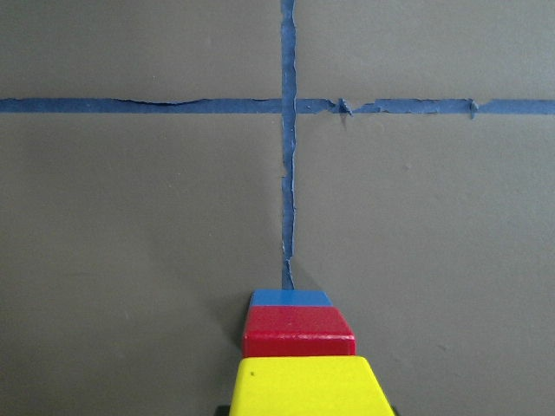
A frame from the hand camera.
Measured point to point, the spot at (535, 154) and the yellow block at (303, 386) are 23.7 cm apart.
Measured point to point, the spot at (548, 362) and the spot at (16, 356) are 36.9 cm apart.
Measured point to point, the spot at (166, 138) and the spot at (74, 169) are 6.6 cm apart.
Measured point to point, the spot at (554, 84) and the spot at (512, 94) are 3.1 cm apart.
